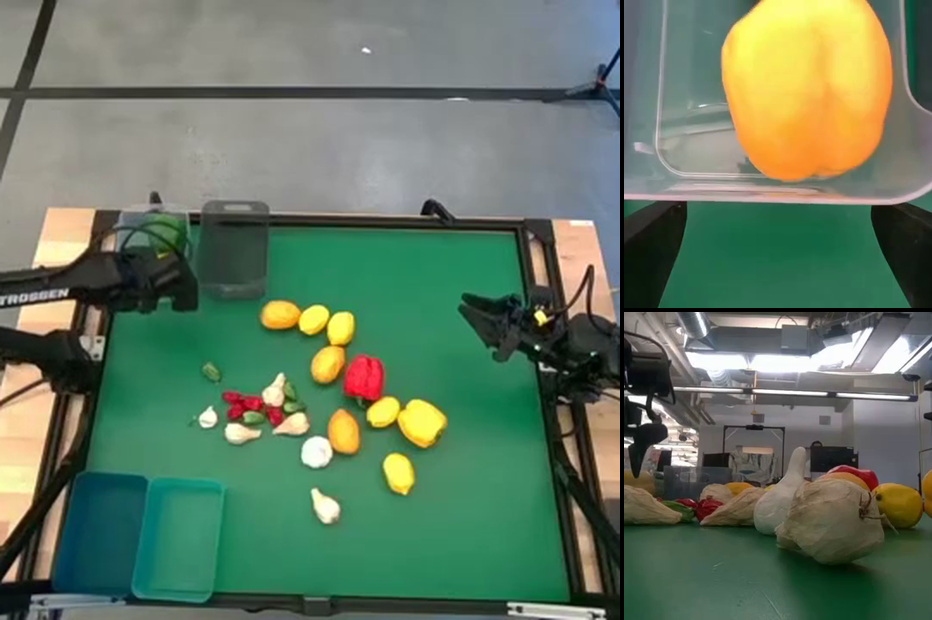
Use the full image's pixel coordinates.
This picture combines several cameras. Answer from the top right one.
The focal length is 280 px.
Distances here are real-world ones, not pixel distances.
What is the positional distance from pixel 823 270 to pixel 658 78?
0.534 ft

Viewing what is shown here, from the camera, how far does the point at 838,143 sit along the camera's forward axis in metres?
0.102

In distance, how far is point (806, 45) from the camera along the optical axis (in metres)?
0.095

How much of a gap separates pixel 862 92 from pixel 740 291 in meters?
0.134

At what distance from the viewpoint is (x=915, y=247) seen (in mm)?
84

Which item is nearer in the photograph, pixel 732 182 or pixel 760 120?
pixel 760 120

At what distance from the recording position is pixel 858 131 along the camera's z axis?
0.329ft

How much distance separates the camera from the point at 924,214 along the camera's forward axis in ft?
0.294

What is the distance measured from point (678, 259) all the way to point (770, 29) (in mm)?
141

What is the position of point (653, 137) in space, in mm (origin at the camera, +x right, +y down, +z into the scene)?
(-82, -11, 174)

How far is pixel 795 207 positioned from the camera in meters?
0.173

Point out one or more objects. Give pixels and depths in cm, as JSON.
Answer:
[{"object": "yellow pepper", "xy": [808, 85], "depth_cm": 9.4}]

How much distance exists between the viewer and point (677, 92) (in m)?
0.180

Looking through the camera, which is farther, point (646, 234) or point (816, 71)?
point (816, 71)

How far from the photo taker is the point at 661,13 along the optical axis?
7.36 inches

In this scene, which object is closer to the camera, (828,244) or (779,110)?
(779,110)

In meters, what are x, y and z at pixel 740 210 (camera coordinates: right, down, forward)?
(-0.023, 0.035, 0.170)

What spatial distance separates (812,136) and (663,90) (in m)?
0.125
